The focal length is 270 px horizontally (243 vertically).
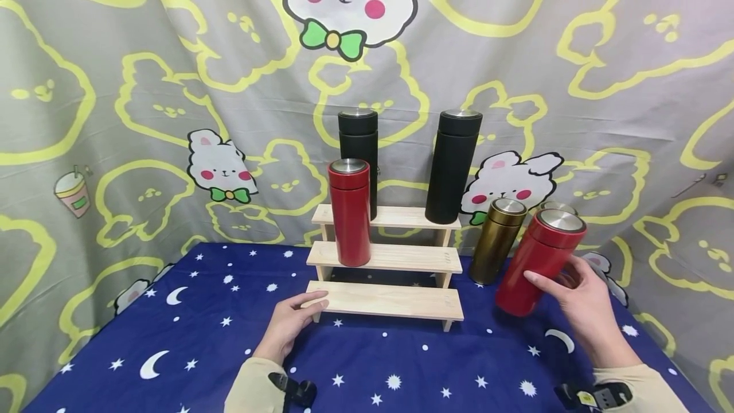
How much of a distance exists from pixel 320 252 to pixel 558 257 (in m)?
0.399

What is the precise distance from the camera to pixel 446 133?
43.2 centimetres

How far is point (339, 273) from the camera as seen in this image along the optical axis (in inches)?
24.79

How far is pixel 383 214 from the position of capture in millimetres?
560

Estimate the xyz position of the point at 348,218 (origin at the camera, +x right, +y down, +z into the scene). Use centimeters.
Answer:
(-3.2, 2.1, 44.7)

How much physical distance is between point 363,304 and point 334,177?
0.886 feet

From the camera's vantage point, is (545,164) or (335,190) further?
(545,164)

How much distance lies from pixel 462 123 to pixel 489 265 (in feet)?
1.144

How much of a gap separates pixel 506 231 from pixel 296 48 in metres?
0.516

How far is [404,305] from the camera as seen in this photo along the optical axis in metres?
0.492

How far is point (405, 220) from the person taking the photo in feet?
1.766

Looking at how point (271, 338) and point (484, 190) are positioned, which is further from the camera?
point (484, 190)

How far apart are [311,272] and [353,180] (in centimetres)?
33.9

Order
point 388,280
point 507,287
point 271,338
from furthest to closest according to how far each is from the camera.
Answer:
1. point 388,280
2. point 507,287
3. point 271,338

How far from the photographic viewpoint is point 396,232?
0.647 meters

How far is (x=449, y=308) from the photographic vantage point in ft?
1.602

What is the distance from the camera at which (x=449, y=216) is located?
525mm

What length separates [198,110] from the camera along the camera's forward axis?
0.515 meters

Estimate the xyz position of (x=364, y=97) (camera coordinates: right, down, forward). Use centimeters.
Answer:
(-0.4, -21.3, 46.6)

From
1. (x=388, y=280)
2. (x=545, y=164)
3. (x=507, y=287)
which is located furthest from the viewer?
(x=388, y=280)

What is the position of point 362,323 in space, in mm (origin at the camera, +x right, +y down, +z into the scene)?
(-8, 248, 513)

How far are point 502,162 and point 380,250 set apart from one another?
1.023 feet
